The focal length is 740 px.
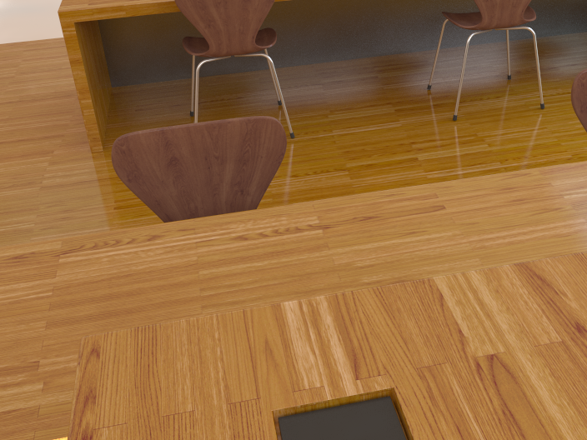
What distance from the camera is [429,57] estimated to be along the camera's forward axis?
12.6 ft

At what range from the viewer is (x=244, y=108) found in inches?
135

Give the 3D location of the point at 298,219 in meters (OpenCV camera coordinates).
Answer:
(0.01, 0.00, 1.47)

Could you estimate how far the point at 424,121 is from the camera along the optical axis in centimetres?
318

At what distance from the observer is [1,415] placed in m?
1.09

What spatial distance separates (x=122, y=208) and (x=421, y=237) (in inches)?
63.4

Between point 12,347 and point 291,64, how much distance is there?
285cm

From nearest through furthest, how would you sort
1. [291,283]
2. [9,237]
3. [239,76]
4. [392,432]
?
[392,432] → [291,283] → [9,237] → [239,76]

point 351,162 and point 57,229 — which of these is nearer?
point 57,229

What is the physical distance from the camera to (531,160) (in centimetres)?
282

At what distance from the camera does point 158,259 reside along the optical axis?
1388 millimetres

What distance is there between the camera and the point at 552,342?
1.91 feet

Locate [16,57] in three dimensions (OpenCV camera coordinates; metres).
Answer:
(-1.91, -1.12, 5.18)

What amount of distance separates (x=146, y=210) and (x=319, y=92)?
120 centimetres

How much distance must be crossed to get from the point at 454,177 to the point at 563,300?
2181 millimetres

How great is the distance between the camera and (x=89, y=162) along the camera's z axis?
3077 millimetres

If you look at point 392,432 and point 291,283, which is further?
point 291,283

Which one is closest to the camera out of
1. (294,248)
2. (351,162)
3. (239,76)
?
(294,248)

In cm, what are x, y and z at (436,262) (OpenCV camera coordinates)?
(26, 8, 131)

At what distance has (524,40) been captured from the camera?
3954 mm

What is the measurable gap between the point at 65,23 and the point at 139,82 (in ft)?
3.03

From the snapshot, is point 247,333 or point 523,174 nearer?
point 247,333

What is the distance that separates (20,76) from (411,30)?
260cm
